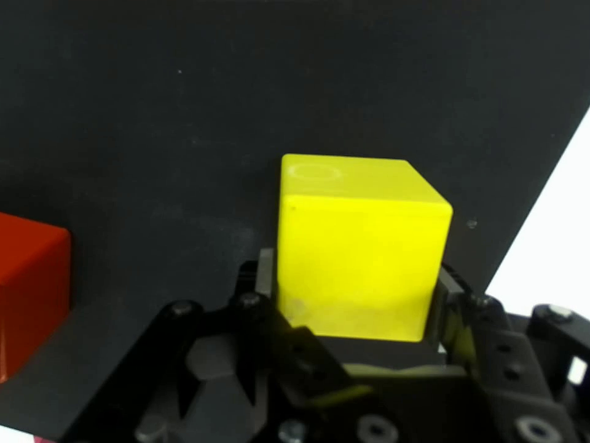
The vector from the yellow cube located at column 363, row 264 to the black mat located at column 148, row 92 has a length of 11.5 cm.
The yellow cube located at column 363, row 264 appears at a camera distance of 14.4 cm.
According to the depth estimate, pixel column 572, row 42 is 17.3 cm from the camera.
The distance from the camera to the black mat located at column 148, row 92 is 18.6 cm.
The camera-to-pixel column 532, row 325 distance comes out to 12.8 cm.
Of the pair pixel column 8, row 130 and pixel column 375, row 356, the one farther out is pixel column 375, row 356.
